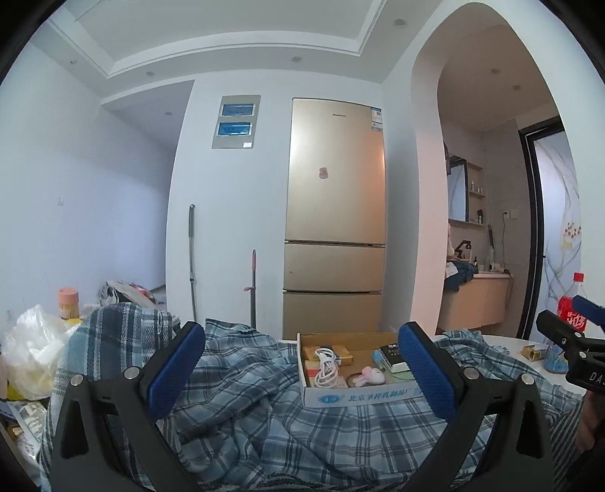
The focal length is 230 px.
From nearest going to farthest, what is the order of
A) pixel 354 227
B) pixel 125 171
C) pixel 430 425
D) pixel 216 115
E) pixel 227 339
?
pixel 430 425, pixel 227 339, pixel 354 227, pixel 216 115, pixel 125 171

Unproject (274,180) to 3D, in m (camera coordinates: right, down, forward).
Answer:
(-0.196, -0.536, 1.594)

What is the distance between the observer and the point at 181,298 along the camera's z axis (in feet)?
5.217

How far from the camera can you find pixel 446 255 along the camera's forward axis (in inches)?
49.69

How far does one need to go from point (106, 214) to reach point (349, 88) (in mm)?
2926

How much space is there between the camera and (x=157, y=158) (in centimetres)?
281.3

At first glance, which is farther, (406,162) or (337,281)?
(406,162)

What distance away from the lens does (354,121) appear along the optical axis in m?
1.102

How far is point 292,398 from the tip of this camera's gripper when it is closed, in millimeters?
233

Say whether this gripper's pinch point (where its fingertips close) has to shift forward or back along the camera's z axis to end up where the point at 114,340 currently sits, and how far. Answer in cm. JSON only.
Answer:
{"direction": "back", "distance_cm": 2.1}

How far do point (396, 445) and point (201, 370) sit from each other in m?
0.272

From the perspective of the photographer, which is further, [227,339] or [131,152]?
[131,152]

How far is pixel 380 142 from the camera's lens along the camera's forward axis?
1.122 meters

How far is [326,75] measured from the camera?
1.568 metres

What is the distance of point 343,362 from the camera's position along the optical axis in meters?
0.389

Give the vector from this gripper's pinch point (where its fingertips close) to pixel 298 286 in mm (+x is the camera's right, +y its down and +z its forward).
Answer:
(-20, 119, 1009)

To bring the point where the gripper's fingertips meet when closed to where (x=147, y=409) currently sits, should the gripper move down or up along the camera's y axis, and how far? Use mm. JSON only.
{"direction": "down", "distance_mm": 17}

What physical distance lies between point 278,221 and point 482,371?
148.2cm

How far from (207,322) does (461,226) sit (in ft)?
6.730

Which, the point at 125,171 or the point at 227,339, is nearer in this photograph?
the point at 227,339

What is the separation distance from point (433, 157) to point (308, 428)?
5.059ft

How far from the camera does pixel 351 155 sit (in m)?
1.115

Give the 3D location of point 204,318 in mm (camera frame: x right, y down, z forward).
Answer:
(-744, 482, 1615)

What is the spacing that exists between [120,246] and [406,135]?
3.276 m

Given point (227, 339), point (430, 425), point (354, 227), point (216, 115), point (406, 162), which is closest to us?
point (430, 425)

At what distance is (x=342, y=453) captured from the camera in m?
0.184

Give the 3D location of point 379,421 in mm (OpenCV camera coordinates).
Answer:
(102, 220, 239)
